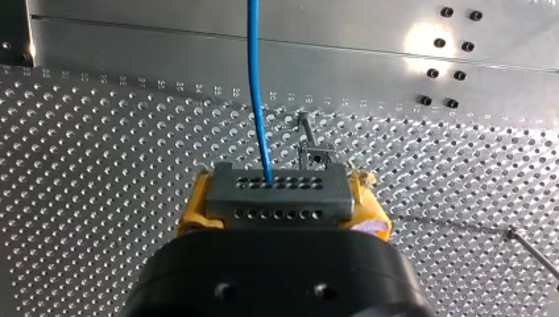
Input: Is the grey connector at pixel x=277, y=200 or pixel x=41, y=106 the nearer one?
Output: grey connector at pixel x=277, y=200
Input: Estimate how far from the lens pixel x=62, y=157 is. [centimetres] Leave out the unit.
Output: 47.9
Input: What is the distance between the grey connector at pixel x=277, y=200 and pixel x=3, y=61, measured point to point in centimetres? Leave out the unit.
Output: 46.4
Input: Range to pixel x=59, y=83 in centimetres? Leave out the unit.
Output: 44.7
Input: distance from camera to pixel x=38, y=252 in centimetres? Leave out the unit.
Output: 52.9
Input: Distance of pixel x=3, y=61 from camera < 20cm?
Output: no
